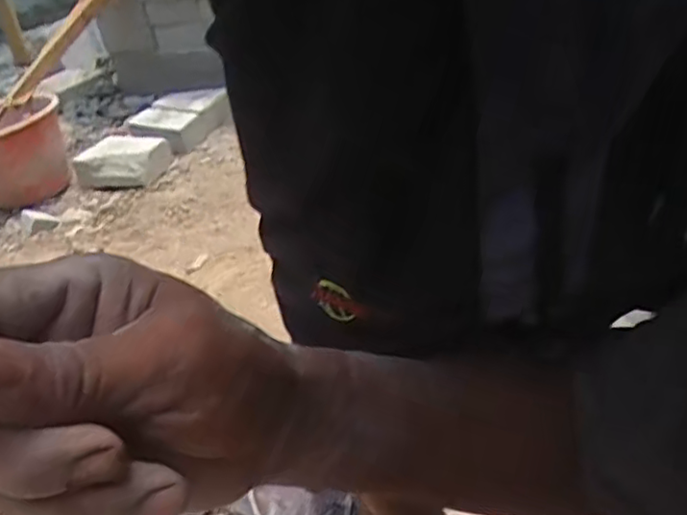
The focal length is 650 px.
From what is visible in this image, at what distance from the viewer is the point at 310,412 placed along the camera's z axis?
24.1cm

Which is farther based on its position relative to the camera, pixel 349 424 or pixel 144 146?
pixel 144 146

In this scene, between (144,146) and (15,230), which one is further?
(144,146)

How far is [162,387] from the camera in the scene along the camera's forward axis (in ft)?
0.62

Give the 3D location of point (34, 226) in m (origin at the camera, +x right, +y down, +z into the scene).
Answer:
(-0.663, -0.067, 1.384)

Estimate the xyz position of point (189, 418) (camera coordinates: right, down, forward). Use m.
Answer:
(-0.046, 0.048, 0.193)

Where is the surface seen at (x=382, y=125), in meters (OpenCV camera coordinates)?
(0.016, -0.055, 0.269)

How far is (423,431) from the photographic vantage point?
0.28 m

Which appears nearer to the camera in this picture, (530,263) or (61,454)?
(61,454)

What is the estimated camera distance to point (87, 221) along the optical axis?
1.38 metres

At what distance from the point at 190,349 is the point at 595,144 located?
15.7cm

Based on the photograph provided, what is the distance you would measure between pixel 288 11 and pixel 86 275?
0.12 meters

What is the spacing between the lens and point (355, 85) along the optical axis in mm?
263

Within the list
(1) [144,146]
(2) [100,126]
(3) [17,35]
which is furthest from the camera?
(3) [17,35]

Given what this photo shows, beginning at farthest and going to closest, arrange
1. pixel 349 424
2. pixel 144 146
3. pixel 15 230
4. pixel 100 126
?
1. pixel 100 126
2. pixel 144 146
3. pixel 15 230
4. pixel 349 424

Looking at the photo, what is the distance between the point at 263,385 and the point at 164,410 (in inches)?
1.28

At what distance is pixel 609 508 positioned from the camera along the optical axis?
326 mm

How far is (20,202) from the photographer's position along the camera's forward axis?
141.9 cm

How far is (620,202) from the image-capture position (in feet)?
0.86

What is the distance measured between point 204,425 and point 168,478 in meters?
0.02

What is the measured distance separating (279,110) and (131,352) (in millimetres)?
137

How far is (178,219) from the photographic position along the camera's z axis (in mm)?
1372
